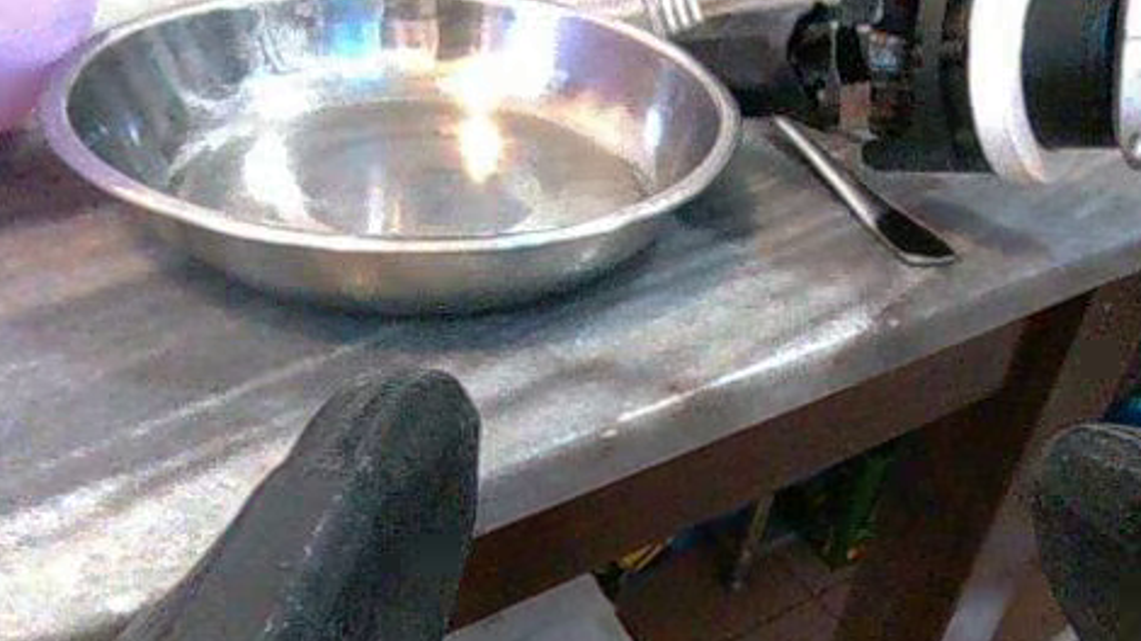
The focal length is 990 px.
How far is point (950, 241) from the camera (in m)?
0.27
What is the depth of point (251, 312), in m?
0.21
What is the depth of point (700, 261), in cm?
24.8
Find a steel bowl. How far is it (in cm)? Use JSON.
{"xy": [396, 149], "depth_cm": 26.8}
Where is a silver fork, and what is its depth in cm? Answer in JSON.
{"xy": [916, 234], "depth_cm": 26.5}
